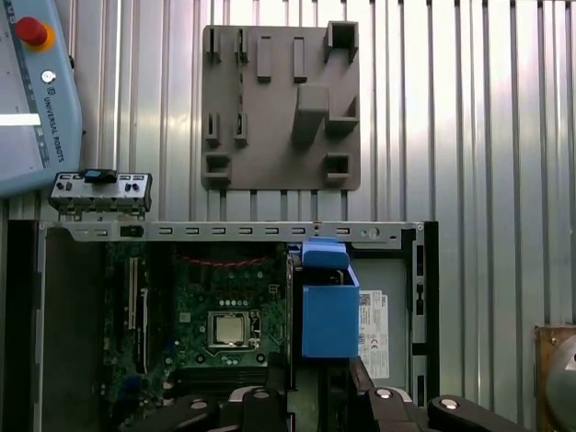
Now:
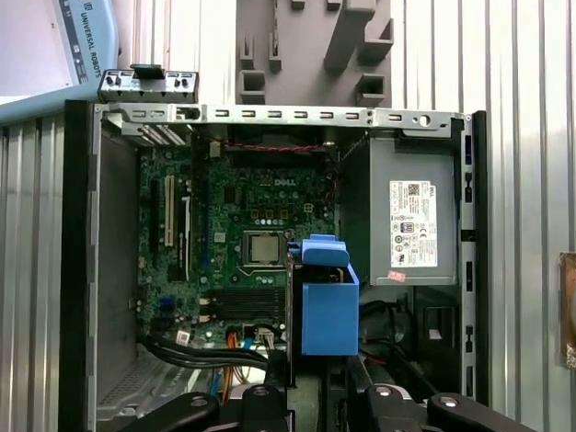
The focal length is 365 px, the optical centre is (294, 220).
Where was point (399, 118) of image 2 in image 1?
[347, 231]
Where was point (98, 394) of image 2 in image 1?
out of view
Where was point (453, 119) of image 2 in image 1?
[403, 231]
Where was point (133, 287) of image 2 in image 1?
[97, 371]
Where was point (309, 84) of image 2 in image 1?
[275, 158]
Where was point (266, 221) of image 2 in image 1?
[230, 301]
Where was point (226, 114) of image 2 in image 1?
[170, 231]
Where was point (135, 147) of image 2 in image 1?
hidden
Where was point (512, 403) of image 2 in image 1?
out of view
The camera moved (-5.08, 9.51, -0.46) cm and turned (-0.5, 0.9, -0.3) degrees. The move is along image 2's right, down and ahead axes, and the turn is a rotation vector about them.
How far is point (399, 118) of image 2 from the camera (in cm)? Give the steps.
Same point in image 1: (347, 231)
Lens distortion: small
With the camera's turn undone = (347, 231) rotated by (0.5, -0.9, 0.3) degrees = (341, 228)
Parallax in y = 228 - 118 = 110 px
Pixels from centre = 228 - 220 = 8 px
Depth = (focal length × move down - pixels from centre × move ahead) / parallax = (365 × 9.51 - 8 × (-0.46)) / 110 = (3471.15 - (-3.68)) / 110 = 3474.83 / 110 = 31.6 cm
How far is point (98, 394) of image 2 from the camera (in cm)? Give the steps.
Same point in image 1: out of view, so can't triangulate
Depth ≈ 30.4 cm
